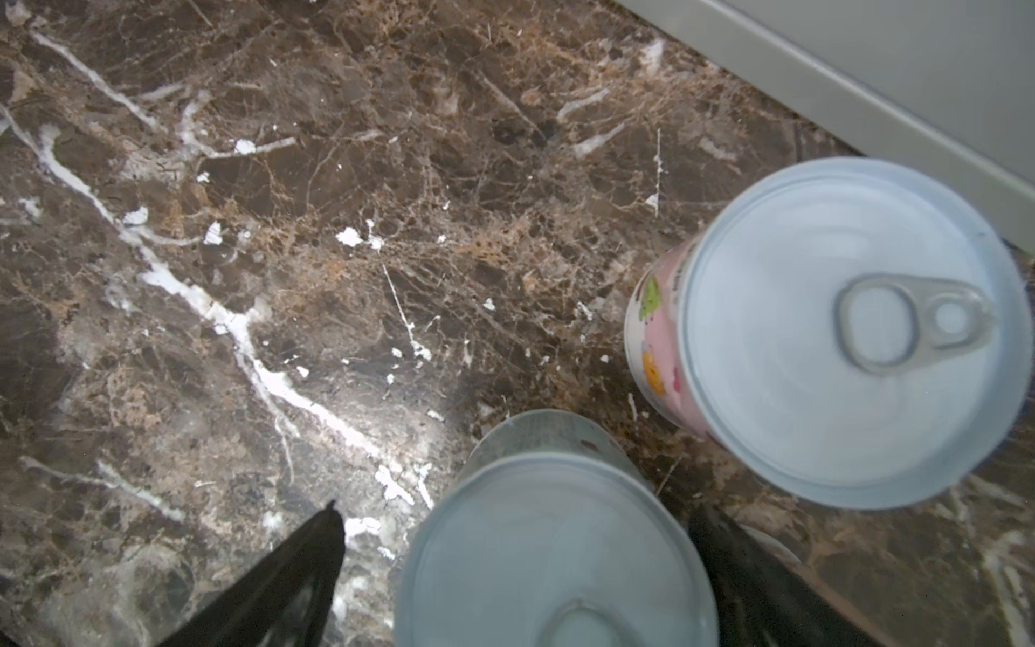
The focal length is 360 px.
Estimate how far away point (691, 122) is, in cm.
14.9
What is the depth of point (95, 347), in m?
0.162
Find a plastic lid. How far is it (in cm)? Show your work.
Pixel: (857, 315)
Edge pixels: (780, 485), (932, 180)
Apparent span = √((932 − 780)² + (485 − 180)²) = 341 px
Real span ≈ 7.4 cm
Distance from the camera = focal length × real span / apparent span = 360 × 7.4 / 341 = 7.8 cm
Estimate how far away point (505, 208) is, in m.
0.153
